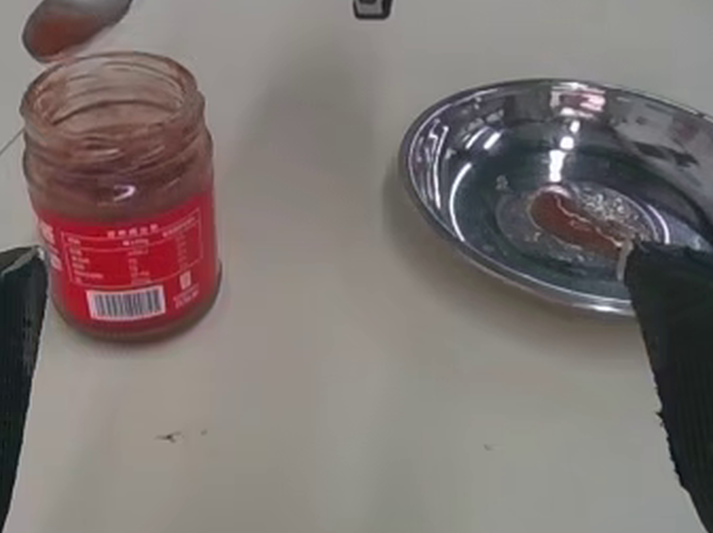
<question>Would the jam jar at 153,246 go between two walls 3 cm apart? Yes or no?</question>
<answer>No.</answer>
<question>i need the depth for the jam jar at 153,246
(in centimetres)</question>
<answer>25.3 cm.</answer>
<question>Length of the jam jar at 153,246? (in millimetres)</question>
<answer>91 mm.</answer>
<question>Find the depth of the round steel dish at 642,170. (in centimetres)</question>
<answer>33.3 cm.</answer>
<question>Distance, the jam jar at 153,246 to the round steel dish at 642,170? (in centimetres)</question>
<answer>20.2 cm.</answer>
